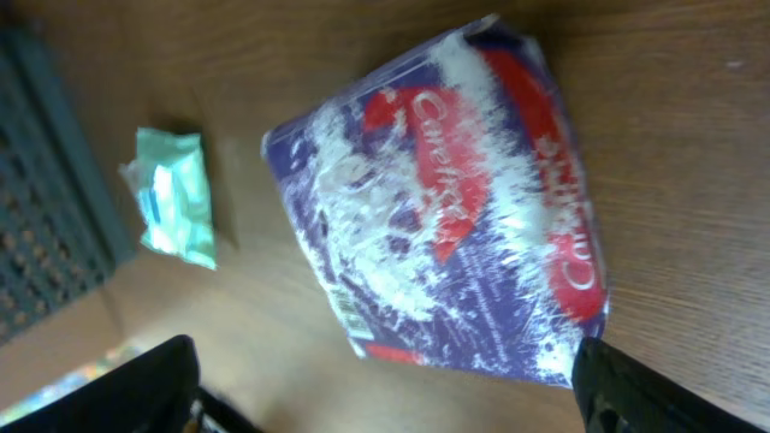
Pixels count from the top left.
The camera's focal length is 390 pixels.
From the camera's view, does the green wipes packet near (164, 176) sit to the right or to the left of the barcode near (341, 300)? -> Left.
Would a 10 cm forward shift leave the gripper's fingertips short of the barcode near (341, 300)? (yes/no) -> No.
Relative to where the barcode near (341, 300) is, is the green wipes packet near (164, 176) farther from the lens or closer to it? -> Farther.
